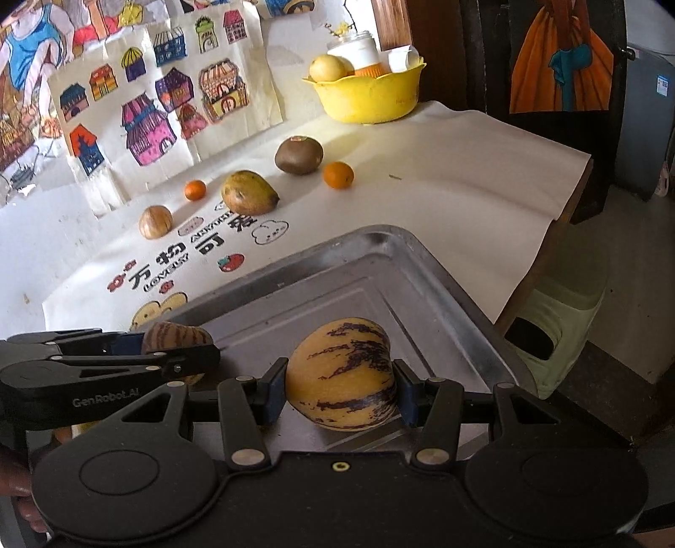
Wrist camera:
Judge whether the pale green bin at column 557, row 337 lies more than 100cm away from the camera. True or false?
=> false
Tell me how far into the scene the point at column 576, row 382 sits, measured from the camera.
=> 68.4cm
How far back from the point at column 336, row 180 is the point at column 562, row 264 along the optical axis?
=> 18.2cm
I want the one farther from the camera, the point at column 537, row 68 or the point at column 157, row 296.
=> the point at column 537, row 68
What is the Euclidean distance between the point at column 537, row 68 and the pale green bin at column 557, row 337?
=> 72.0cm
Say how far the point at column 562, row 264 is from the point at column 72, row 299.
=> 86.0cm
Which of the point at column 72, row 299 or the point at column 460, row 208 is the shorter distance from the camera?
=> the point at column 460, row 208
